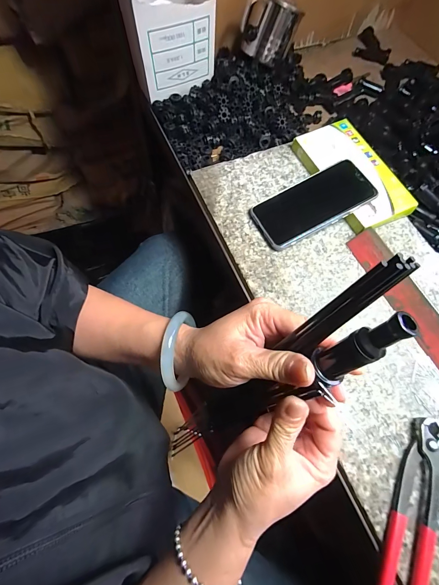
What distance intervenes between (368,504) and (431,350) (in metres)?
0.179

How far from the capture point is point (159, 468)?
37.2 centimetres

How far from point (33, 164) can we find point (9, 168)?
7.8 centimetres

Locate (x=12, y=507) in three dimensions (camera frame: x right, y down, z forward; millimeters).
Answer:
(-120, 125, 168)

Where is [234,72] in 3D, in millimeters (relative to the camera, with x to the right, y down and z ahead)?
(25, -365, 481)

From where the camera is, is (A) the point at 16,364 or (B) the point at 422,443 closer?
(A) the point at 16,364

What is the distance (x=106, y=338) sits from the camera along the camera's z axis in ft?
0.895

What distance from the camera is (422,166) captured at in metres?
0.429

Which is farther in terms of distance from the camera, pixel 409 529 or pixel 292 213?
pixel 292 213

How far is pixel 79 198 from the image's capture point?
3.884 feet

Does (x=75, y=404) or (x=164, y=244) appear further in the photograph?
(x=164, y=244)

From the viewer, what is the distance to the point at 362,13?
1.918ft

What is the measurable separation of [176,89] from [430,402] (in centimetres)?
56.5

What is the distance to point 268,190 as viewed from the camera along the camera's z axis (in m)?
0.421

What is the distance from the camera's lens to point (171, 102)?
47.3cm

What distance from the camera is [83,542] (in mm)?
227

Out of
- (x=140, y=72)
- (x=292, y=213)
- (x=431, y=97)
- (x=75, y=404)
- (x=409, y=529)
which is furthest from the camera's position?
(x=431, y=97)

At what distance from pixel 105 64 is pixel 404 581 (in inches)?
44.27

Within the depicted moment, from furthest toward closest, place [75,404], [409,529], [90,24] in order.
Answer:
[90,24]
[409,529]
[75,404]

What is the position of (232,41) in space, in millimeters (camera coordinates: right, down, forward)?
(23, -458, 528)

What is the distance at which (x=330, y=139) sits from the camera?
43.4 cm

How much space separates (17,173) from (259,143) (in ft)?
3.219

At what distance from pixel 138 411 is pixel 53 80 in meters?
0.934
